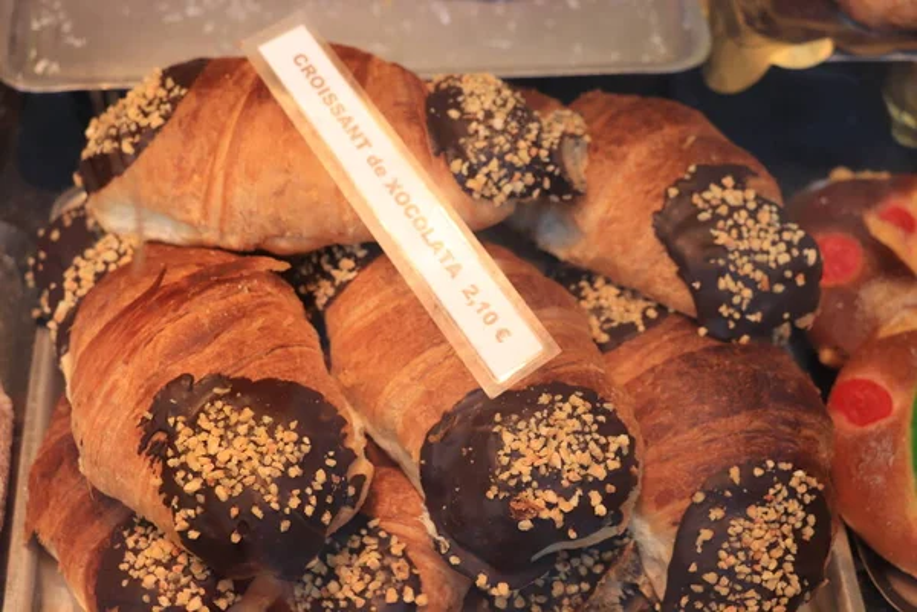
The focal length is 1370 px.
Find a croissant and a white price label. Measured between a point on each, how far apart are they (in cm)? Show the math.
Croissant: pixel (280, 184), depth ≈ 39.3 cm
White price label: pixel (404, 207), depth ≈ 38.6 cm
Gap across the image ≈ 3.6 cm
Depth gap = 39.3 − 38.6 = 0.7 cm
Distance = √(gap across the image² + depth gap²) = √(3.6² + 0.7²) = 3.7 cm
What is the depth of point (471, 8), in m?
0.529
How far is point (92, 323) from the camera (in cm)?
39.6
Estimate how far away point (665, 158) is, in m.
0.422
